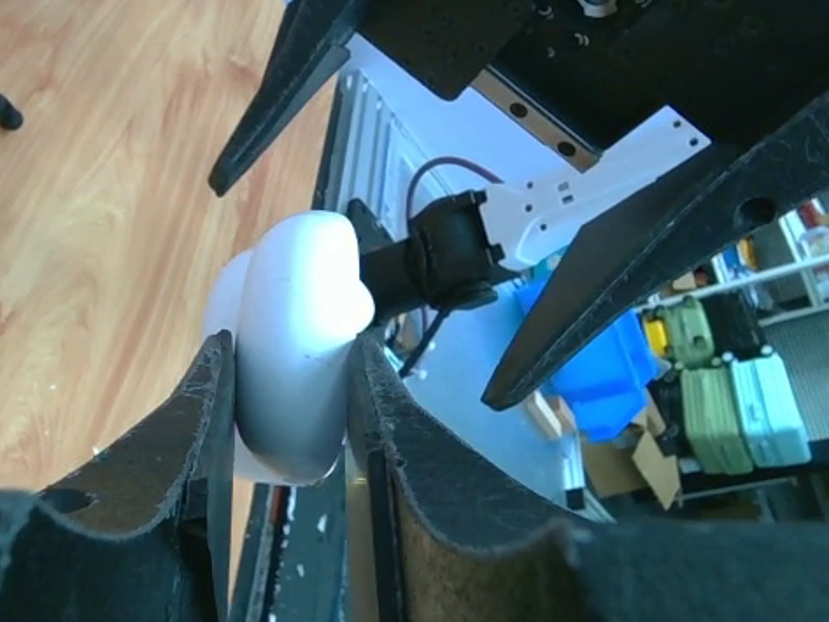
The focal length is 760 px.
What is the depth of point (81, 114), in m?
0.48
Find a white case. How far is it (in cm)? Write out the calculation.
Position in the image: (772, 419)
Endpoints: (756, 360), (783, 465)
Size in pixels = sqrt((783 - 756)**2 + (465 - 360)**2) = 108 px
Physical size ~ 54.1 cm
Distance from the camera = focal length * physical size / size in pixels = 760 * 54.1 / 108 = 380.7 cm
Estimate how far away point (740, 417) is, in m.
3.84
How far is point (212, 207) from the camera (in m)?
0.56
